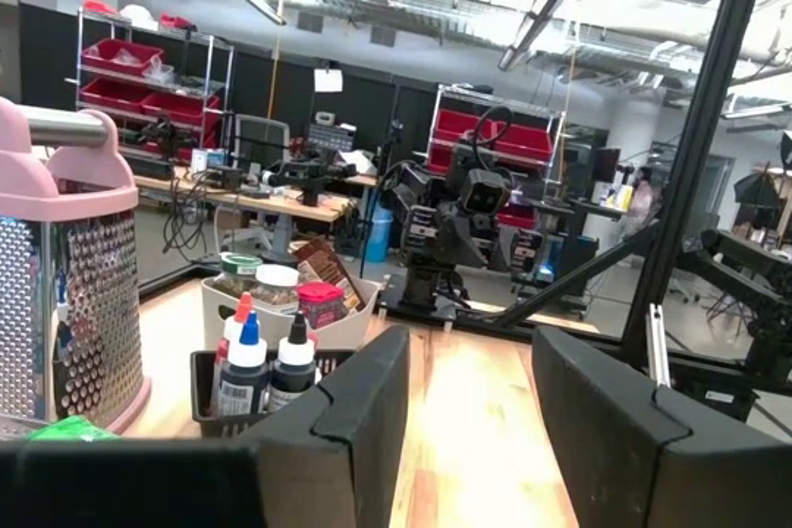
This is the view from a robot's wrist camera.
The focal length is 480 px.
Q1. Does the TCP fall short of the basket at (219, 427) after 100 mm along its heading? Reply YES or NO.
A1. YES.

Q2. lateral offset of the basket at (219, 427) from the gripper fingers (mm)?
A2. 168 mm left.

Q3. Looking at this frame, how far are the fingertips from the blue cap at (253, 327) (mm)?
A3. 296 mm.

